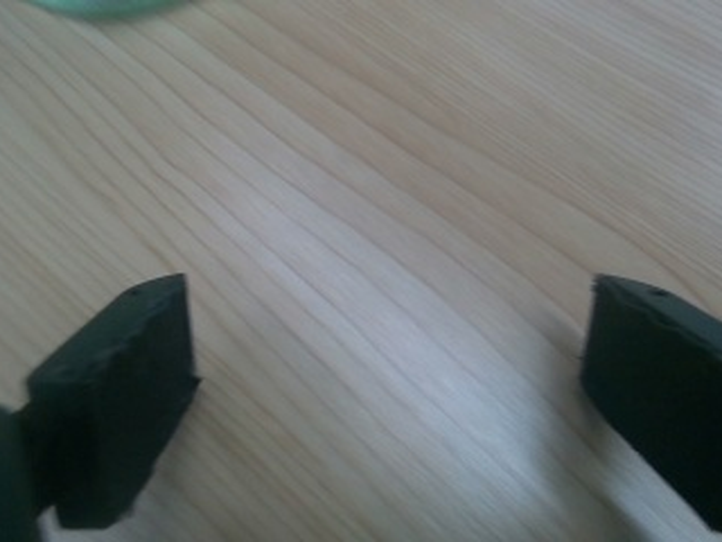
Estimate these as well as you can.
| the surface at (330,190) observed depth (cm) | 12.7 |
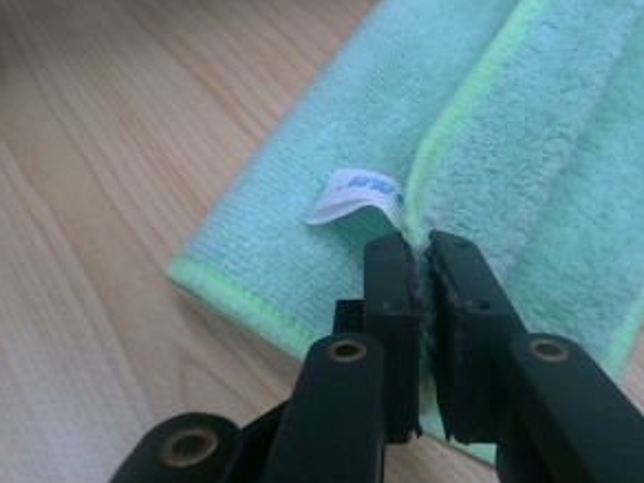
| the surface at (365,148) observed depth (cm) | 15.2 |
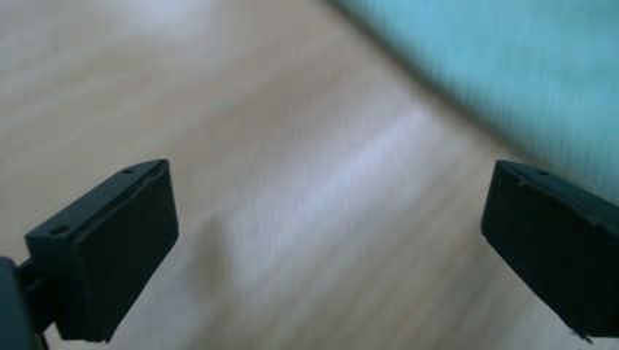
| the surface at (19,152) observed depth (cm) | 12.6 |
